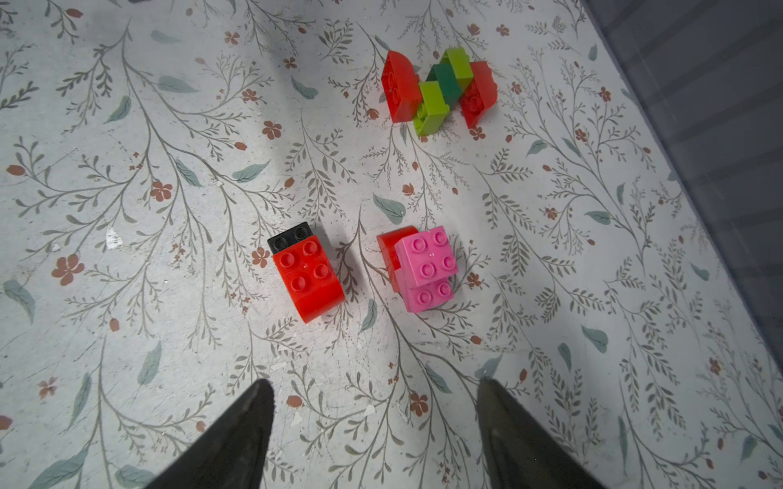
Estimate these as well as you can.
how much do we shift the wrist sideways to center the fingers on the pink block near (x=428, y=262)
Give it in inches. 1.2 in to the right
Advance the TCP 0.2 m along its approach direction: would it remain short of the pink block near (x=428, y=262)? nope
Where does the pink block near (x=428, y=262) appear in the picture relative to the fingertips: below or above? above
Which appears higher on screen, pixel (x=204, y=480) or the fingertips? the fingertips
